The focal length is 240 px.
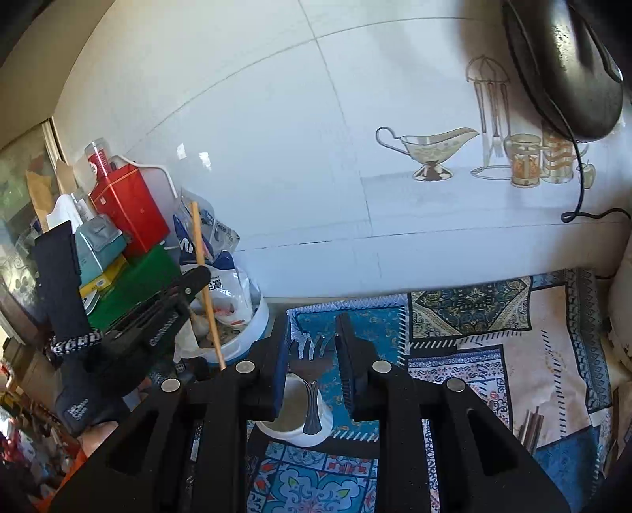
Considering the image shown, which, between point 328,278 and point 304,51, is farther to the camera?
point 328,278

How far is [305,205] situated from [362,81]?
0.199 metres

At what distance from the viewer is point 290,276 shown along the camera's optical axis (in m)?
0.468

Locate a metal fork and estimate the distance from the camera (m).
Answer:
(310,367), 0.404 m

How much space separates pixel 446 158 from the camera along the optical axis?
0.254m

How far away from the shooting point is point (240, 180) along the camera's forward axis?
0.365 meters

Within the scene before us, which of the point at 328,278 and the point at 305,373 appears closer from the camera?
the point at 305,373

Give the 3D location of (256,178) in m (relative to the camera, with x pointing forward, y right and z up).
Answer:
(0.355, -0.080, 0.127)

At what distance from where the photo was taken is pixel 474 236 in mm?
304

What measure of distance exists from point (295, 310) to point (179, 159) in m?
0.363

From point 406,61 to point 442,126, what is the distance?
0.092 meters

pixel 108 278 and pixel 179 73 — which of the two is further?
pixel 108 278

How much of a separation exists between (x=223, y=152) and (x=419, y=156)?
0.934 ft

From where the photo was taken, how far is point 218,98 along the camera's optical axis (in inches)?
11.04

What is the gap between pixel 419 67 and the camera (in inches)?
7.57

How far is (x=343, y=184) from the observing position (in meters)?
0.324

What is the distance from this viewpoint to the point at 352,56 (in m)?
0.208

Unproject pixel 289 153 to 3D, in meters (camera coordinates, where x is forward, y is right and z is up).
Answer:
(0.316, -0.027, 0.149)
